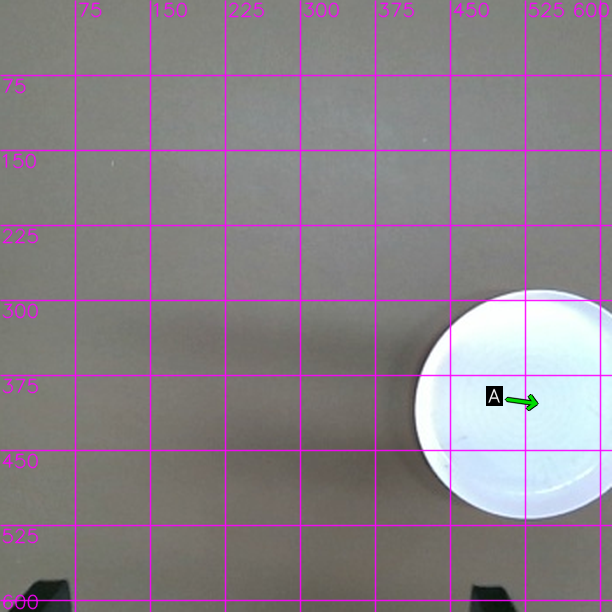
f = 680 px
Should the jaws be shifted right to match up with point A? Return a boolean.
true

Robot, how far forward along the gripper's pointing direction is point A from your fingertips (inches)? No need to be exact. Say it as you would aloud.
fifteen inches

